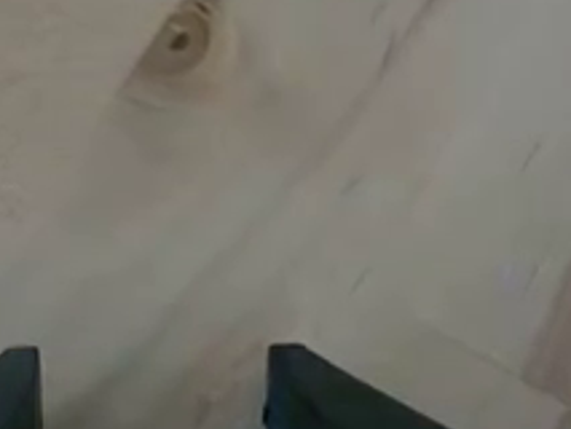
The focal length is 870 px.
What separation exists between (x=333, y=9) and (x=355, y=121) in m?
0.018

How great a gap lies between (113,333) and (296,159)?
1.38 inches

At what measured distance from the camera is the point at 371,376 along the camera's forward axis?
0.116 m

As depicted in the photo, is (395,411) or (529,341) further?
(529,341)

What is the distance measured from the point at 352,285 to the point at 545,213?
2.8cm

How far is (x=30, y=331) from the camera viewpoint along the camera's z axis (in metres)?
0.112

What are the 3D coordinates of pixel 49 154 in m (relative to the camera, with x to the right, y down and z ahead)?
(-0.034, -0.009, 0.121)

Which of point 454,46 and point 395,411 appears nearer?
point 395,411

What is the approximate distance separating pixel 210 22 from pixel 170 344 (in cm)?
4.9

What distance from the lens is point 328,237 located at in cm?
12.2

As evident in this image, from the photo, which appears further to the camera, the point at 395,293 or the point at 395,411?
the point at 395,293

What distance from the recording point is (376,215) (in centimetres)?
12.3

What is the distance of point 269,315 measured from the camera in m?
0.117

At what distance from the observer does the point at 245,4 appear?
132 mm

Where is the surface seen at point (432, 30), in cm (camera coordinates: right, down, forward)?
(2.0, -2.6, 13.4)

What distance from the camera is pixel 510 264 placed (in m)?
0.123

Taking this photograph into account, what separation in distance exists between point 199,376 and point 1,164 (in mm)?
41

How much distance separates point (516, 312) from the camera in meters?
0.121

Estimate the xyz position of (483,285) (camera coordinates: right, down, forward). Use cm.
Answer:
(2.5, 0.9, 12.2)

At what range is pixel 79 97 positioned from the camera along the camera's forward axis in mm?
125

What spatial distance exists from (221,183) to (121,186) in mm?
14
